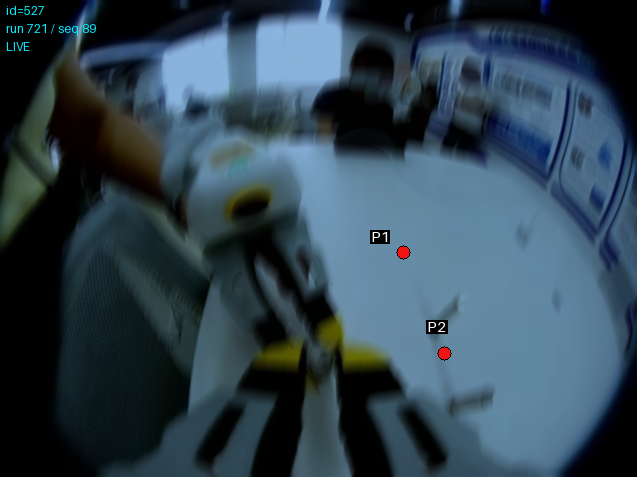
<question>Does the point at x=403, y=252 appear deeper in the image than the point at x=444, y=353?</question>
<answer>Yep.</answer>
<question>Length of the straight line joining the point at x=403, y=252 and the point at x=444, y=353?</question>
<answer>Approx. 6.0 in.</answer>
